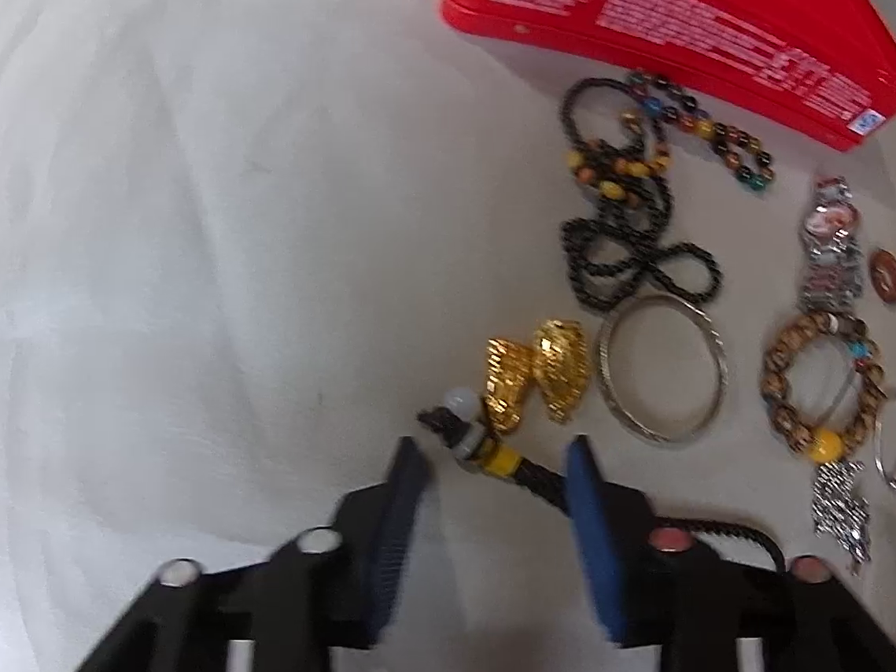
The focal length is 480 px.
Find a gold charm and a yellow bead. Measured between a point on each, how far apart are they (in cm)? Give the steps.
Gold charm: pixel (561, 355), depth ≈ 13.8 cm
Yellow bead: pixel (827, 444), depth ≈ 15.0 cm
Difference across the image ≈ 11.6 cm
Depth difference = 15.0 - 13.8 = 1.2 cm
Distance = sqrt(difference across the image^2 + depth difference^2) = sqrt(11.6^2 + 1.2^2) = 11.7 cm
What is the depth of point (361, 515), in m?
0.090
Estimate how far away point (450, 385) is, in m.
0.133
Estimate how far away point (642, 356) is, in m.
0.150
